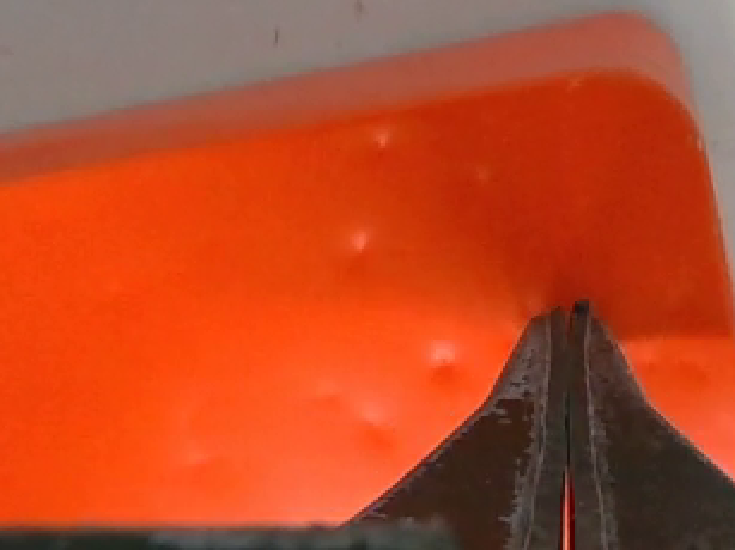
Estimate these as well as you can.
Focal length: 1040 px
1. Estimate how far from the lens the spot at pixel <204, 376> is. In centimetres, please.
I'd say 17.2 centimetres.
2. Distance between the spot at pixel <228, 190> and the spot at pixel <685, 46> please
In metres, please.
0.097 metres
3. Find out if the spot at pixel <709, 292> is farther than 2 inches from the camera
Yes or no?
yes
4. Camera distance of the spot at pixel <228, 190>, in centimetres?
It's roughly 16.1 centimetres from the lens.
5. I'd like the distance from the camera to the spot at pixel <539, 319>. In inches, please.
The spot at pixel <539, 319> sits about 5.8 inches away.
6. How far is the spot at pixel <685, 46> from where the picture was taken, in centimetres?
The spot at pixel <685, 46> sits about 19.7 centimetres away.
